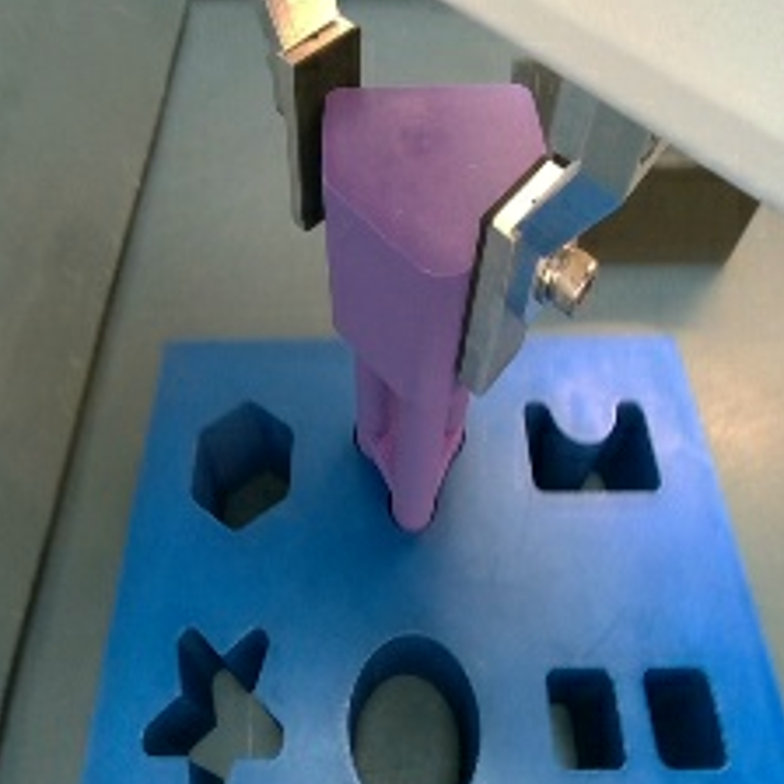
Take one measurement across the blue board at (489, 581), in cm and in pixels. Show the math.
Actual size ≈ 22.5 cm
Opposite edges: (124, 581), (743, 581)
Apparent size = 743 − 124 = 619 px
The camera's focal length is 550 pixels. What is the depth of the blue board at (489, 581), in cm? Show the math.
Distance from the camera = focal length × actual size ÷ apparent size = 550 × 22.5 ÷ 619 = 20.0 cm
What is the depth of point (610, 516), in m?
0.21
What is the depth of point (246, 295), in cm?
31.9
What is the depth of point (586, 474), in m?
0.24
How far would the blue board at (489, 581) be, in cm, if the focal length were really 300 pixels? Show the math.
Distance from the camera = focal length × actual size ÷ apparent size = 300 × 22.5 ÷ 619 = 10.9 cm
